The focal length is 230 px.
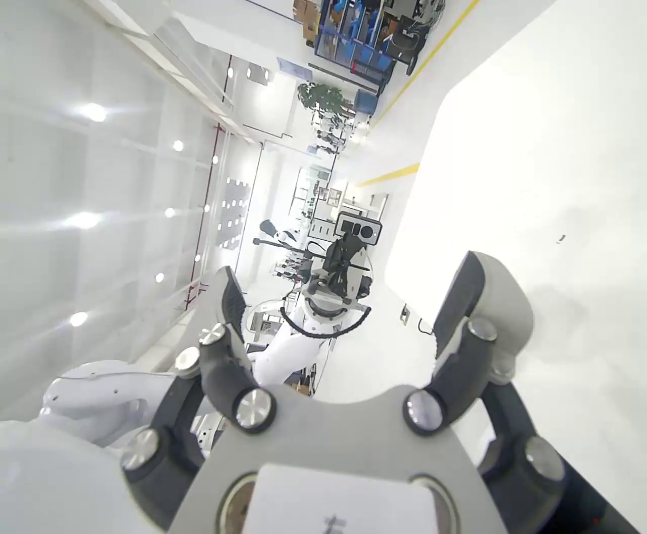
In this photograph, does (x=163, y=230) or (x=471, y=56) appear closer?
(x=471, y=56)

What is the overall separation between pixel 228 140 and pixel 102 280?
182.78 inches

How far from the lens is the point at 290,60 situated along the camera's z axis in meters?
4.118

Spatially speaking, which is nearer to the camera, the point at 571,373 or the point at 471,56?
the point at 571,373

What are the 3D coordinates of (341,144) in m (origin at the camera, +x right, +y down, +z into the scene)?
(-0.030, -2.864, 6.089)

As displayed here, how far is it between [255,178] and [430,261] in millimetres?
7311

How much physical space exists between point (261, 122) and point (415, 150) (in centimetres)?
570.9

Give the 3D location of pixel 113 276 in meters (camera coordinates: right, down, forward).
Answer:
(-4.614, 0.531, 4.525)

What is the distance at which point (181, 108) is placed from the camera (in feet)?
17.497

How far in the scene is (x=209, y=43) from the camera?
4.334 metres

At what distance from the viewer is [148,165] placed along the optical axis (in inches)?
188.59

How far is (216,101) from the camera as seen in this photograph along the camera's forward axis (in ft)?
17.968

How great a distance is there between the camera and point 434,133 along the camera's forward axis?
0.652 m

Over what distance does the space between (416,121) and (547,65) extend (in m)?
2.687

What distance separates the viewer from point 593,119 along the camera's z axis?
0.879 feet

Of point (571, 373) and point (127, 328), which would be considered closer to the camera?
point (571, 373)

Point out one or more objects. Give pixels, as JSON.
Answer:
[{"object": "zip tie", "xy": [367, 267]}]

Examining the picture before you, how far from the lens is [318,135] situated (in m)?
6.220
